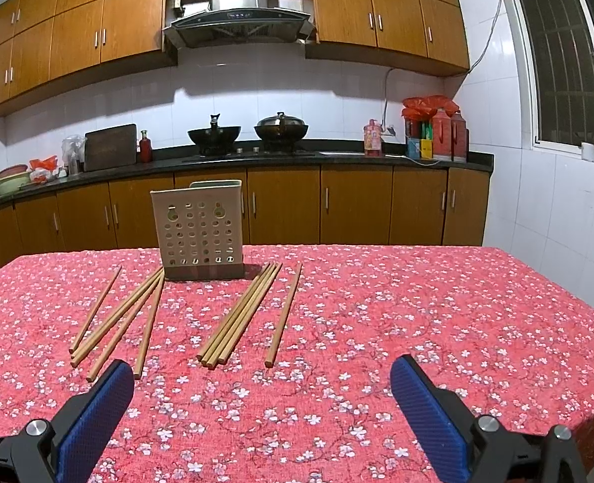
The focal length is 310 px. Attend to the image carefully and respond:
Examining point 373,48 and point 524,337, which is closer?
point 524,337

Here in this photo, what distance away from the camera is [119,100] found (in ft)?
5.799

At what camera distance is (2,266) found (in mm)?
1181

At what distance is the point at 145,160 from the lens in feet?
6.097

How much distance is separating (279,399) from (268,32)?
2037 millimetres

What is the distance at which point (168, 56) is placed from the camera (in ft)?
5.151

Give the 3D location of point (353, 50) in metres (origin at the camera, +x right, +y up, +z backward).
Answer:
(0.389, 1.227, -1.690)

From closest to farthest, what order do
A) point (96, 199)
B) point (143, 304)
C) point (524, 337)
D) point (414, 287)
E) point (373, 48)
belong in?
point (524, 337)
point (143, 304)
point (414, 287)
point (96, 199)
point (373, 48)

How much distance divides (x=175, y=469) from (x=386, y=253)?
1.713ft

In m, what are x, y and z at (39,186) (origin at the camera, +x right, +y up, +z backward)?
(-1.555, 0.390, -1.395)

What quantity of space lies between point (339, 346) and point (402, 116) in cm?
213.5

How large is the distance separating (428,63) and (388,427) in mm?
2262

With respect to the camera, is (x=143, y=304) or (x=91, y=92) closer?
(x=143, y=304)

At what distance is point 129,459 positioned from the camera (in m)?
0.155

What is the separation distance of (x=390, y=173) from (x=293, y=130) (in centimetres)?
59.1

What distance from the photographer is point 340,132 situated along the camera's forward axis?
2070 mm

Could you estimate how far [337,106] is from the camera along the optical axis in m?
2.019

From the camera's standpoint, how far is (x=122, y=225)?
4.867 feet

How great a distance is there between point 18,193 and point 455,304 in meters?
2.157

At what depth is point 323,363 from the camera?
0.279 meters

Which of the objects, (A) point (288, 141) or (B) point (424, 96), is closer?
(A) point (288, 141)

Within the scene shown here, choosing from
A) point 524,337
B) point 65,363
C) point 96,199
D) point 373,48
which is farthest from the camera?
point 373,48

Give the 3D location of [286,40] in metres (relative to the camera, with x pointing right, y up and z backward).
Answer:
(-0.030, 1.393, -1.816)
